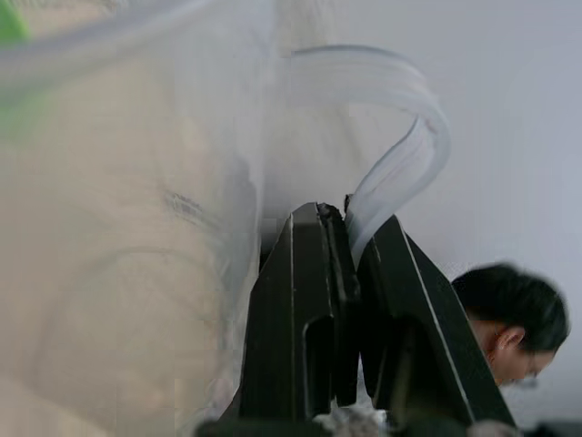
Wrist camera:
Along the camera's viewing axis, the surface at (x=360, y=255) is 6.7 cm out.
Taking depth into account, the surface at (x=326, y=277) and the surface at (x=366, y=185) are 2.3 cm apart.
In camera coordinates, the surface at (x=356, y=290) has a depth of 6.3 cm.
